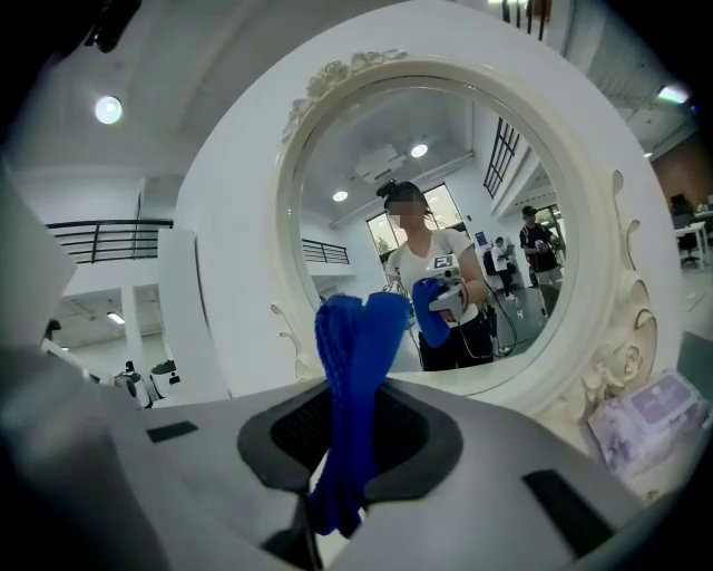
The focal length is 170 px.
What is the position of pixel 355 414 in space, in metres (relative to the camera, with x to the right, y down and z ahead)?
(-0.001, 0.064, 0.074)

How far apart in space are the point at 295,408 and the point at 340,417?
27mm

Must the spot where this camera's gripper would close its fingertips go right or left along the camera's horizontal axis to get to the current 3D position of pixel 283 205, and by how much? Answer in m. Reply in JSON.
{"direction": "left", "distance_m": 0.148}

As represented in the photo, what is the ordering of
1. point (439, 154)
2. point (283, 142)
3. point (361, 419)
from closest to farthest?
1. point (361, 419)
2. point (283, 142)
3. point (439, 154)

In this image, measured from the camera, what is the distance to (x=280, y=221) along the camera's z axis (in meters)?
0.310

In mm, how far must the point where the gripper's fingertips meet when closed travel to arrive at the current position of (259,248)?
366

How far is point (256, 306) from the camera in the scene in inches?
15.27

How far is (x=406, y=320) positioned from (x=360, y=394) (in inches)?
1.95

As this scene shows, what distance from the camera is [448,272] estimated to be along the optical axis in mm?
387

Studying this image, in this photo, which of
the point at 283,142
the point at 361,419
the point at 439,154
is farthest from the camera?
the point at 439,154

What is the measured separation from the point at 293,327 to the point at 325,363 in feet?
0.786

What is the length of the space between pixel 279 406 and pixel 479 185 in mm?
7252

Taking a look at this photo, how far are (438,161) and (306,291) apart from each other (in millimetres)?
6921

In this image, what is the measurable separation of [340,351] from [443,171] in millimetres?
7321

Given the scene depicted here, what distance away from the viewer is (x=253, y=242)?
367 millimetres

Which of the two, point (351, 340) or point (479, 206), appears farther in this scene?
point (479, 206)

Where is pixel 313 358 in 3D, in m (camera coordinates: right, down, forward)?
(-0.080, 0.126, 0.287)

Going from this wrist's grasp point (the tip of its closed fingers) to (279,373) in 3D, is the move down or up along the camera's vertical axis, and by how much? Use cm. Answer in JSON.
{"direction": "down", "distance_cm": 16.1}

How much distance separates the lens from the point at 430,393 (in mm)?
72

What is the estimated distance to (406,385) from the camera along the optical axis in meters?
0.085

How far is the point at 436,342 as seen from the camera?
365 millimetres

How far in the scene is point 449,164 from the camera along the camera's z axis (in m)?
4.722

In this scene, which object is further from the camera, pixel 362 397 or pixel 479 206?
pixel 479 206

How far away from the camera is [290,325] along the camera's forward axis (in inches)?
12.12

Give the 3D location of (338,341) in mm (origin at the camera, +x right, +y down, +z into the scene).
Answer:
(-11, 29, 90)

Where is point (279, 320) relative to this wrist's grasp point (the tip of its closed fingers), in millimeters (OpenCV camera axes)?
(-163, 15, 232)

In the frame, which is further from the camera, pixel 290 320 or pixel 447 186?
pixel 447 186
